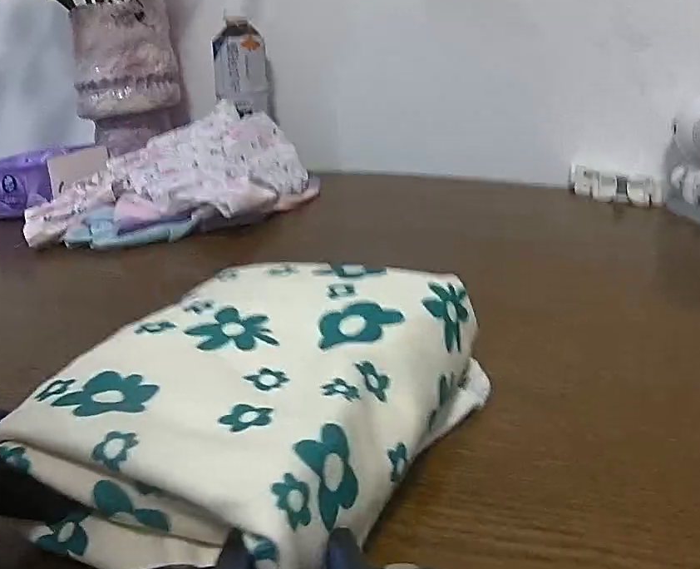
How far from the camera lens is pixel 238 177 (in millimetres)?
556

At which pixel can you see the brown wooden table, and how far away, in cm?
(668, 413), 27.0 cm

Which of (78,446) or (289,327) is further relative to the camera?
(289,327)

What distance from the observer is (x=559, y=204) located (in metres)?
0.617

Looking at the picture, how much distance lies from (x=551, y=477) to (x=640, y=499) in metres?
0.038

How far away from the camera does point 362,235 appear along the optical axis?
0.515m

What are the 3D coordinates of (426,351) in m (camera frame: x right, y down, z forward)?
(0.027, 0.023, 0.216)

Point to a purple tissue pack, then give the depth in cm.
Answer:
(20,184), 62.2 cm

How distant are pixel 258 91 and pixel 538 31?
330 millimetres

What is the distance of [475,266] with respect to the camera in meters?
0.446

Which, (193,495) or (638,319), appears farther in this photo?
(638,319)

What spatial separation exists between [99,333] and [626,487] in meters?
0.301

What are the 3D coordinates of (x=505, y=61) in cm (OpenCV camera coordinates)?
(17.9, -25.9, 67.2)

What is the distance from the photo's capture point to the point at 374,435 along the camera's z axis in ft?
0.579

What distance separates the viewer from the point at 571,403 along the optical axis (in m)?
0.279

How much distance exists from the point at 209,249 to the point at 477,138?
37.3cm

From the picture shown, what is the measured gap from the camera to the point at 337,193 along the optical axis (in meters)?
0.650

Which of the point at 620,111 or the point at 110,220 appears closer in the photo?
the point at 110,220

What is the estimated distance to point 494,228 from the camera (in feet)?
1.745
